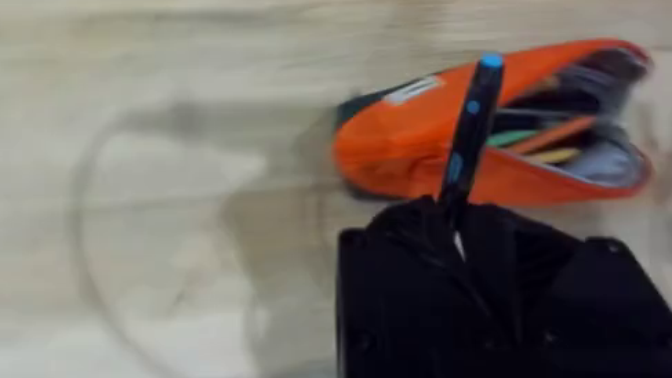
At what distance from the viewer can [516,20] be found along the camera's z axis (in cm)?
41.6

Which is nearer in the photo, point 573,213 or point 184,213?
point 184,213

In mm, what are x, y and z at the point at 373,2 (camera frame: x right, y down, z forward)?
(30, -148, 394)

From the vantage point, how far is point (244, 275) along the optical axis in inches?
15.31

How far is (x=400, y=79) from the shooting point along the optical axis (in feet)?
1.319

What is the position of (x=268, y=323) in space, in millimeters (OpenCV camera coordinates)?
(-53, 104, 394)

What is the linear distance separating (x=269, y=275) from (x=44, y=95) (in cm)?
21.1

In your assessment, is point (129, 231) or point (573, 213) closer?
point (129, 231)

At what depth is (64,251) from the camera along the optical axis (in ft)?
1.199

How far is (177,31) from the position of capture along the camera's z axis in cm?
37.1

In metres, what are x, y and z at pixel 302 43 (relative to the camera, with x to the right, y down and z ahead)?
(-0.026, -0.113, 0.387)

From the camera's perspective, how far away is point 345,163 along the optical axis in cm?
35.1

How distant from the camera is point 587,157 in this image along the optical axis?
39.2cm

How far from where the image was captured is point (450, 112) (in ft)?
1.045

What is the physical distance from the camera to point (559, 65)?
31.7 cm

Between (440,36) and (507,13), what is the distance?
0.061 metres

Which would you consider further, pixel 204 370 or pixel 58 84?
pixel 204 370

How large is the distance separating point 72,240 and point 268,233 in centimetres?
14.3

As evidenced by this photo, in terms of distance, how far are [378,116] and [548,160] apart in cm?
15.0

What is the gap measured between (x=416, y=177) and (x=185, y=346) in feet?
0.705

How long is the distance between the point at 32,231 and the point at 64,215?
2.4cm
